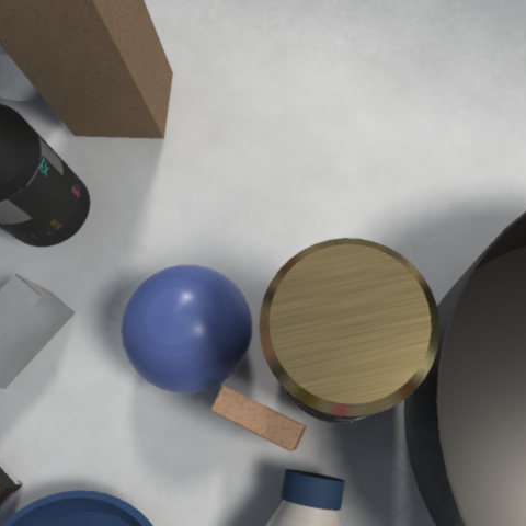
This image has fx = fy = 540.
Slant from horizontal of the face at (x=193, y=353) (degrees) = 36
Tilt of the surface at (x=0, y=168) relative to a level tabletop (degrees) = 58
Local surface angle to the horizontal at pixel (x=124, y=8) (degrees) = 90
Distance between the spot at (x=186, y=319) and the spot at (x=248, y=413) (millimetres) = 52
